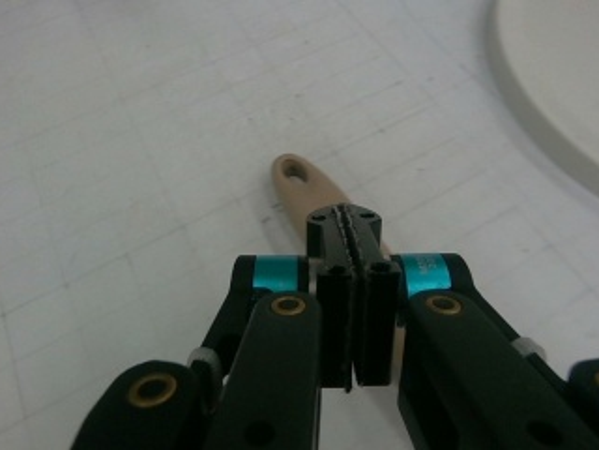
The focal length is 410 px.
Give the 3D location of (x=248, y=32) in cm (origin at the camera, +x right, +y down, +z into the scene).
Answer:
(-2.7, -9.9, 20.9)

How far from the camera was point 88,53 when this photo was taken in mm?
208

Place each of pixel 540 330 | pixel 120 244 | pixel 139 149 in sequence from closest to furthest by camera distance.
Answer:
pixel 540 330, pixel 120 244, pixel 139 149

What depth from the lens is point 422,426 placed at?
6.5cm

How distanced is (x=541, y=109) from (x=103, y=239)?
0.603ft

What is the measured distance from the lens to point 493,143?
17.1cm

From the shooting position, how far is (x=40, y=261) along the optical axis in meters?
0.15

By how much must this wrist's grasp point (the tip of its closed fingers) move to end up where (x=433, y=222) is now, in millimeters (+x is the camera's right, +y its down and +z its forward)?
(43, -7, 43)

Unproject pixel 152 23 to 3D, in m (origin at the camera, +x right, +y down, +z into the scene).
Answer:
(-0.079, -0.108, 0.217)

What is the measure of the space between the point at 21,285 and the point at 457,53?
0.703ft

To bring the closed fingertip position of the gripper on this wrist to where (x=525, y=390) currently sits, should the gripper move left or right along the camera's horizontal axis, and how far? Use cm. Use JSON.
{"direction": "right", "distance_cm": 1.9}

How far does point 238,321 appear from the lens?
75 mm

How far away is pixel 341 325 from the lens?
75mm

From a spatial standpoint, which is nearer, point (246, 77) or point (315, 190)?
point (315, 190)

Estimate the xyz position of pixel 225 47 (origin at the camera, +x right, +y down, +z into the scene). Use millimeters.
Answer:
(-37, -90, 205)

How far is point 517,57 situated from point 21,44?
0.815 ft

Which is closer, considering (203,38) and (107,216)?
(107,216)

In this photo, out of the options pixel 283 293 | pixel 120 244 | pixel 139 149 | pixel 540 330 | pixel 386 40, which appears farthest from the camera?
pixel 386 40

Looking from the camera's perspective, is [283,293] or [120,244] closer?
[283,293]

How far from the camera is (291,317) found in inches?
2.56

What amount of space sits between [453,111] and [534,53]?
4.2 centimetres

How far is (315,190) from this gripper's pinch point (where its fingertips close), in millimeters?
49

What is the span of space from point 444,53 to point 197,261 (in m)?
0.15

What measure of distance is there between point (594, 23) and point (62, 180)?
9.67 inches

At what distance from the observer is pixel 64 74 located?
20.2 centimetres

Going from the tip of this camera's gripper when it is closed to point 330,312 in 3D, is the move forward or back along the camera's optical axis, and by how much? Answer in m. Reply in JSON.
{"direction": "back", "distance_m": 0.038}

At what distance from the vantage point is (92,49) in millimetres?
210
